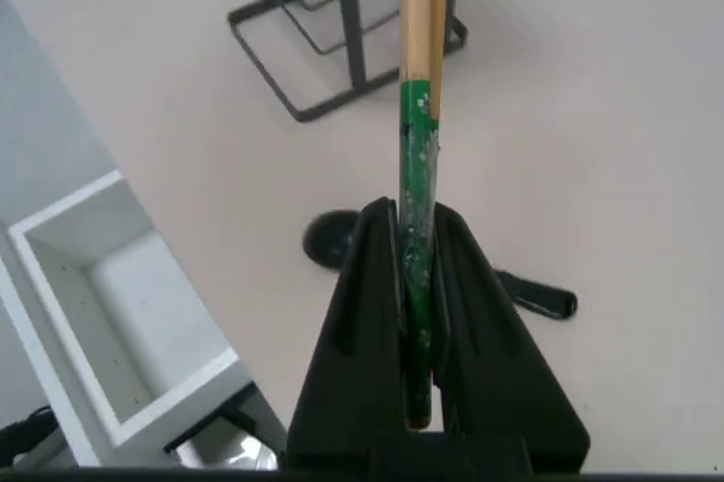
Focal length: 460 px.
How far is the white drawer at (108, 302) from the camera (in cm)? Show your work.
Physical size ≈ 34.4 cm
Endpoints: (61, 200), (171, 439)
Size in the image = √((171 - 61)² + (439 - 200)²) = 263 px
Distance from the camera = focal length · physical size / size in the image = 460 · 34.4 / 263 = 60.2 cm
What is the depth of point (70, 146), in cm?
120.3
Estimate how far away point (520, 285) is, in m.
0.313
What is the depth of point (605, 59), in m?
0.447
